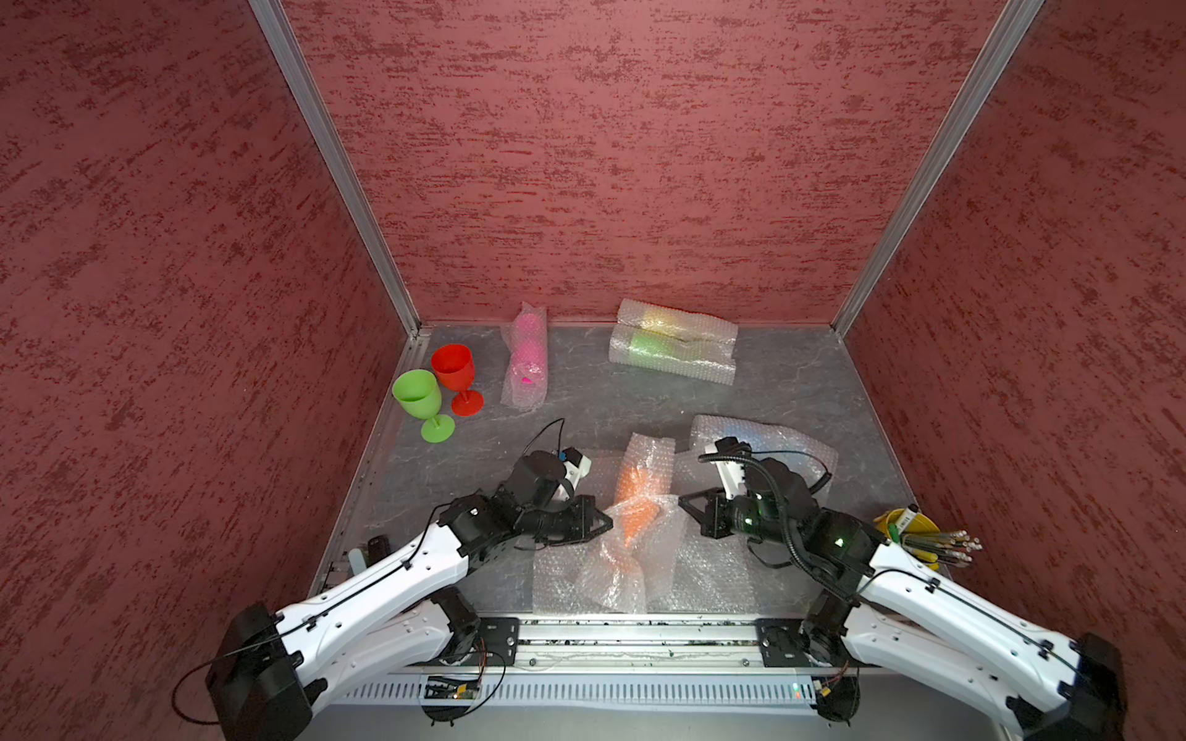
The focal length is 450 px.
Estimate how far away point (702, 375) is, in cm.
108.0
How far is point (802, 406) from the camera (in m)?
1.08
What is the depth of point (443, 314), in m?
1.26
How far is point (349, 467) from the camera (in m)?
0.98
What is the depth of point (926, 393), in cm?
94.8
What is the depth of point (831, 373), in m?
1.15
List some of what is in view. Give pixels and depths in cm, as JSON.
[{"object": "pink glass in bubble wrap", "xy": [525, 370], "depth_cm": 103.2}, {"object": "red wine glass", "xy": [454, 365], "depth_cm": 95.5}, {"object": "yellow glass in bubble wrap", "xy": [682, 325], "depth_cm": 112.7}, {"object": "white perforated cable duct", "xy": [792, 689], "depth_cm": 71.9}]
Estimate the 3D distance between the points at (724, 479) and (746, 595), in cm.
27.1
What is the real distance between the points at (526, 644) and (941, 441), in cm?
88.6
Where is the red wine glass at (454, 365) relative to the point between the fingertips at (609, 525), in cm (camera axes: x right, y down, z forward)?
-33.0, -27.0, 20.6
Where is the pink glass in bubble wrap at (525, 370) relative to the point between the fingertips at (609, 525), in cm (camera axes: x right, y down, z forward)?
-19.2, -25.9, 28.4
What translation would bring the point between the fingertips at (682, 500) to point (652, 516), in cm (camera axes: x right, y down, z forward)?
-4.9, 3.0, 0.7
